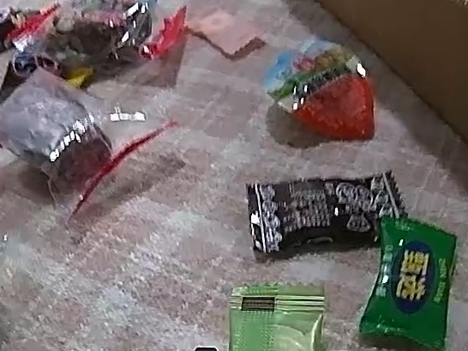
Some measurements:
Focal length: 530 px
Answer: to be horizontally centred in the photo, the long open cardboard box near (434, 68) moves left.
In the camera's frame, moving the black packet near (322, 209) to where the long open cardboard box near (434, 68) is takes 4.5 centimetres to the right, 5.5 centimetres up and 1.8 centimetres forward.
The answer for where the black packet near (322, 209) is vertically in the image relative to the red jelly cup is down.
If the robot picked up the long open cardboard box near (434, 68), it would carry it to the red jelly cup by moving it to the left in the frame.
In the photo, the dark-green packet near (412, 282) appears, relative to the black packet near (322, 209), more to the right.
Vertical direction in the photo, the red jelly cup to the dark-green packet near (412, 282): down.
